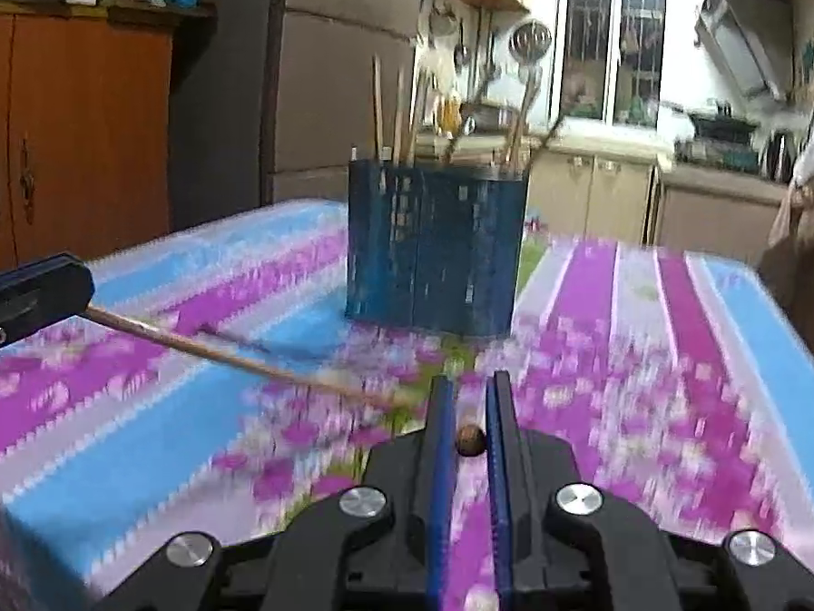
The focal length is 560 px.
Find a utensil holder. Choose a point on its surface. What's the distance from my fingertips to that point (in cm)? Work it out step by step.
Where the fingertips would meet: at (475, 414), depth: about 12.9 cm
Utensil holder: at (435, 235), depth: about 42.9 cm
Forward = object depth - fingertip depth = 42.9 - 12.9 = 30.0 cm
Right of the fingertips: about -2.9 cm
Down from the fingertips: about -5.5 cm
Straight-line distance = sqrt(forward^2 + right^2 + down^2) = sqrt(30.0^2 + (-2.9)^2 + (-5.5)^2) = 30.6 cm
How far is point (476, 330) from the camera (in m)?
0.447
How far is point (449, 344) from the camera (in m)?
0.443
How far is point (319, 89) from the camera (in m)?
1.163
